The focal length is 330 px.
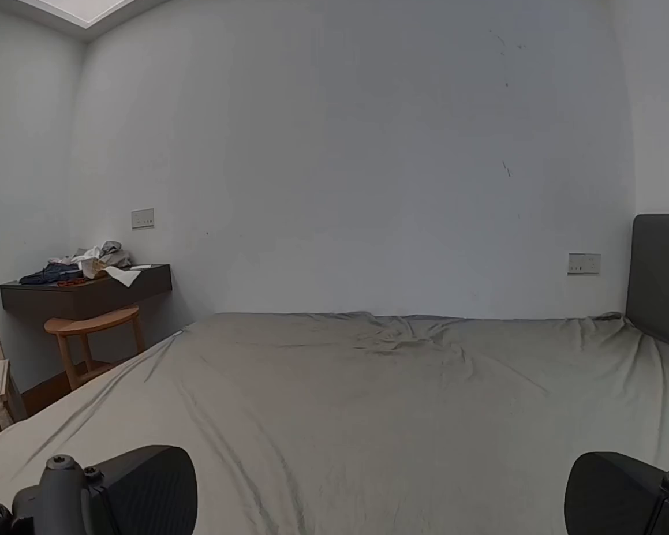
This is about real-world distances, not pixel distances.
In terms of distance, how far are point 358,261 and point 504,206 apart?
669mm

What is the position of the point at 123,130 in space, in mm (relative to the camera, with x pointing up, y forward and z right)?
(806, 1599, -1257)

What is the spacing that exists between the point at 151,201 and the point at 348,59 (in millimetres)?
1219

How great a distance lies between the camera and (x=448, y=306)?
1338 millimetres

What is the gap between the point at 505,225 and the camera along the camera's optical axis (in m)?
1.24

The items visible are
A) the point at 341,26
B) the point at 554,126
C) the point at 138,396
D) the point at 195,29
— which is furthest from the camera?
the point at 195,29

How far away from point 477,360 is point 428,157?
0.84 m

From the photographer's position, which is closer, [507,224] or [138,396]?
[138,396]

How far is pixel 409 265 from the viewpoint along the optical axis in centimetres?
135.7

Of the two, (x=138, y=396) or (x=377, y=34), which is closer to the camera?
(x=138, y=396)

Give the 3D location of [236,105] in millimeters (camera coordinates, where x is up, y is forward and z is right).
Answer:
(774, 1439, -490)

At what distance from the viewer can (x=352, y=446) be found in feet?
1.85

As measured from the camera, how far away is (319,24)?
4.288 feet

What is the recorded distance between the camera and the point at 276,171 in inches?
56.48

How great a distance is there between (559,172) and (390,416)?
1227 mm

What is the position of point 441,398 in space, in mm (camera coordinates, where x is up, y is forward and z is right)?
(-314, 713, 251)

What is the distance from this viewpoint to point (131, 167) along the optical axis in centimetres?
161.2

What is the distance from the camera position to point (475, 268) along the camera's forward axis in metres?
1.29

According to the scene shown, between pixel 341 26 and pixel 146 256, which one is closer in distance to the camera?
pixel 341 26

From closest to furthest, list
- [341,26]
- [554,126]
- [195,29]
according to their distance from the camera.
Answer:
[554,126], [341,26], [195,29]

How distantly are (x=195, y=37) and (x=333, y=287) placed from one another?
5.126 feet

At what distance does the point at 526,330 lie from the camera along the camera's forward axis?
110.6cm

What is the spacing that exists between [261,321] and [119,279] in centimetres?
67.4
